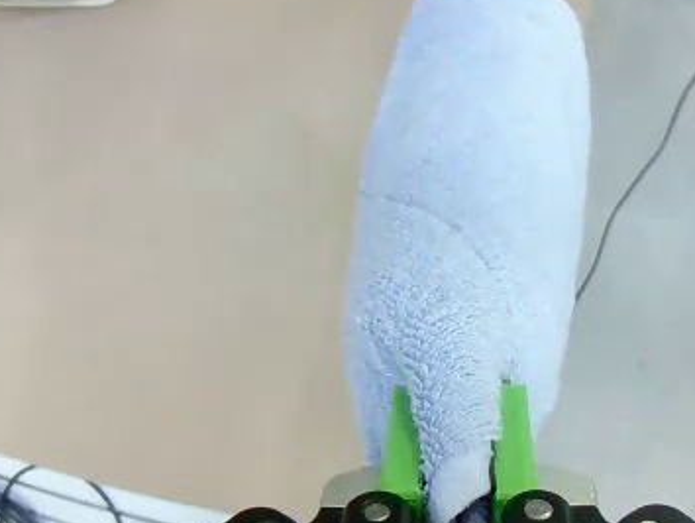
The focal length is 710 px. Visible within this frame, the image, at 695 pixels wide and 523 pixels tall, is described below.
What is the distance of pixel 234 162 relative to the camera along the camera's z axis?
18.75 inches

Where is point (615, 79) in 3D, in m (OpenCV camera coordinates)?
(0.545, -0.375, 1.356)

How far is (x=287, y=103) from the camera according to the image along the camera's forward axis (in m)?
0.472

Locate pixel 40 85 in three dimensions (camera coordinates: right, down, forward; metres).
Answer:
(-0.226, -0.124, 0.475)

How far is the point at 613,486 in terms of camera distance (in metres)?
1.427

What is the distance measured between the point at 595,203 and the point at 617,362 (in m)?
0.339

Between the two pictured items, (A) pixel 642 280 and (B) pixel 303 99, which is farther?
(A) pixel 642 280

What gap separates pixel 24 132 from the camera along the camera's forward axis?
1.567ft

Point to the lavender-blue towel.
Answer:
[476,205]

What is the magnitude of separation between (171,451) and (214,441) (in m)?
0.034

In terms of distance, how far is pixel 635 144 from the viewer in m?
1.366

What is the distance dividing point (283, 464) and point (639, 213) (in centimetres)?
112.1

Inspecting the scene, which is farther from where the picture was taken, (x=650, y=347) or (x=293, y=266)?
(x=650, y=347)

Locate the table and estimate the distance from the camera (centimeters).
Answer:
(112, 181), 47.9 centimeters

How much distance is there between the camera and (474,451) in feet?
0.422

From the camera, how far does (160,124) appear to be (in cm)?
47.5

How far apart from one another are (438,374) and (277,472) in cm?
38.3

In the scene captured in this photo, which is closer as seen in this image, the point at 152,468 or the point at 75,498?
the point at 152,468

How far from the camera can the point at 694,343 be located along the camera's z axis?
139.8 cm
